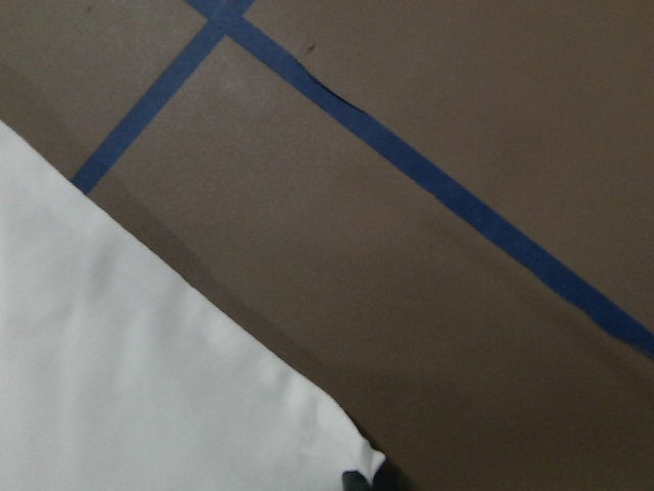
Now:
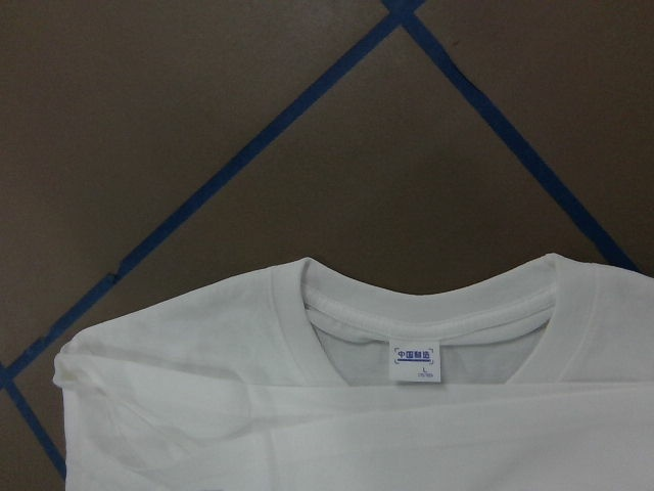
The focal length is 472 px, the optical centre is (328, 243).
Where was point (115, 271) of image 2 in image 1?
out of view
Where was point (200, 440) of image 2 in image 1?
out of view
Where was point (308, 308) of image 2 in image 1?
out of view
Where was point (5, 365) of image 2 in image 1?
out of view
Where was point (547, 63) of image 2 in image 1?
[446, 57]
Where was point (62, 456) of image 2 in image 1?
out of view
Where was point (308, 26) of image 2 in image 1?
[89, 55]
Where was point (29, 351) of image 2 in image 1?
out of view
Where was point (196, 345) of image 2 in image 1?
out of view
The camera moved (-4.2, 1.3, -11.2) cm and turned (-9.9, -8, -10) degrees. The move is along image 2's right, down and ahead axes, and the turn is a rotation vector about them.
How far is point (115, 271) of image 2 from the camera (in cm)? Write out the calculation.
Same point in image 1: out of view, so can't triangulate
Estimated depth ≈ 33.7 cm
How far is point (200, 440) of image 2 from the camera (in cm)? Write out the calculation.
Same point in image 1: out of view, so can't triangulate
Estimated depth ≈ 32.2 cm
